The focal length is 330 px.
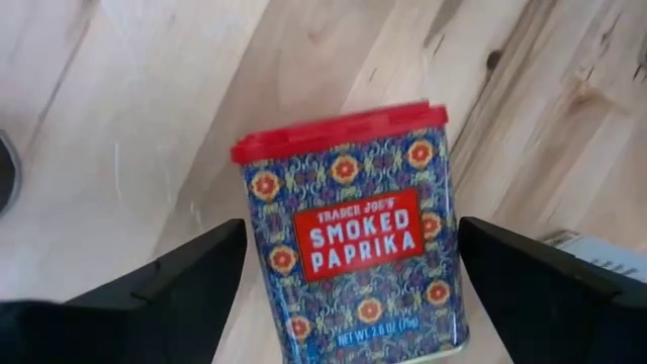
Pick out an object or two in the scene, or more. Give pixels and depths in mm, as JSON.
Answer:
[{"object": "red-lidded smoked paprika tin", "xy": [353, 252], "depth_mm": 94}]

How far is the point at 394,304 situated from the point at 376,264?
0.046 ft

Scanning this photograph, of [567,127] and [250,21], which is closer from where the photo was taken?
[250,21]

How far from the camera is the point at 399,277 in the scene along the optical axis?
3.79 inches

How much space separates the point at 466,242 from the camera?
0.101m

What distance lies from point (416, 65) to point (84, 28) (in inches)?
4.95

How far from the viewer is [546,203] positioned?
0.156 meters

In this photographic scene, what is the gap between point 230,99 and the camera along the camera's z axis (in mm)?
128

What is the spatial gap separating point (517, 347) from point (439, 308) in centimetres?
2.3

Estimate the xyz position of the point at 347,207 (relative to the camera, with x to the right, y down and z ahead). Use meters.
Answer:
(0.007, 0.007, 0.091)

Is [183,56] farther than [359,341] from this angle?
Yes

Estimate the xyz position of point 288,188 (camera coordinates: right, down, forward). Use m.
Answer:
(-0.009, 0.002, 0.089)

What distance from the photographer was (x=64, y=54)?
0.117 meters

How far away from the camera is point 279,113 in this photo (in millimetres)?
132

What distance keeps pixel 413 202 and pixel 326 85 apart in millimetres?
64

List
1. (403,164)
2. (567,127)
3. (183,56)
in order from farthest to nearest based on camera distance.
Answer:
(567,127) > (183,56) > (403,164)

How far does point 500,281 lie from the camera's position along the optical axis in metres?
0.084

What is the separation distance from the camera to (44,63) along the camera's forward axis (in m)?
0.116
